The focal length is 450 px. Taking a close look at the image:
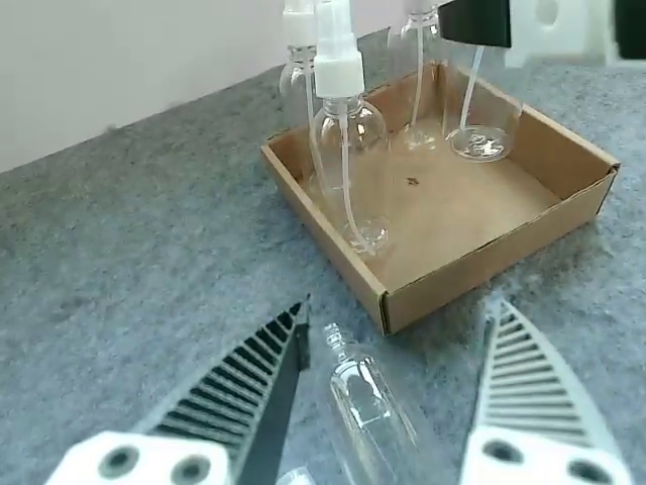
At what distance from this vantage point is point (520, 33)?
0.169 meters

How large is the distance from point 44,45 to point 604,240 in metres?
0.433

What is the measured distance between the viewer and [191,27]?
1.327 ft

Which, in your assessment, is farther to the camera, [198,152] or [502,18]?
[198,152]

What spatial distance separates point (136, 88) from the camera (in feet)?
1.373

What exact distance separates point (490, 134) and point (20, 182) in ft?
1.267

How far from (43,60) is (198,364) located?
297mm

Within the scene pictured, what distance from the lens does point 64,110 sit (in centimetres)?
40.7

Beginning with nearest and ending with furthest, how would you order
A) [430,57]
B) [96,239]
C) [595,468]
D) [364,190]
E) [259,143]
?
[595,468] < [364,190] < [430,57] < [96,239] < [259,143]

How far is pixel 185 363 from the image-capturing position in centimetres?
25.7

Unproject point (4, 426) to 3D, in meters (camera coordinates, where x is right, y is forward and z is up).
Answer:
(-0.176, 0.251, -0.102)

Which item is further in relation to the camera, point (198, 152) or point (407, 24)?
point (198, 152)

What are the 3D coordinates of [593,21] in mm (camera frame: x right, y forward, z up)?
(85, 143, 69)

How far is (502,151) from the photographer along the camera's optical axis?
27.4 cm

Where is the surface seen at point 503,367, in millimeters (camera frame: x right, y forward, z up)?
(38, 97, -26)

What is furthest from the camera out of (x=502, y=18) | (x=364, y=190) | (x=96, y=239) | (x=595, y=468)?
(x=96, y=239)

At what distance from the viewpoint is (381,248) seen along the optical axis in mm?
285

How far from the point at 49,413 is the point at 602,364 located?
11.33 inches

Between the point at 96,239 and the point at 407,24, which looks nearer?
the point at 407,24

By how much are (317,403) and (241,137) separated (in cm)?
24.0

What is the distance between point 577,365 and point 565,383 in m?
0.154

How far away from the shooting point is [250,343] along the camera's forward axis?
0.111 metres

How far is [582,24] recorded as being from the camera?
5.75 inches
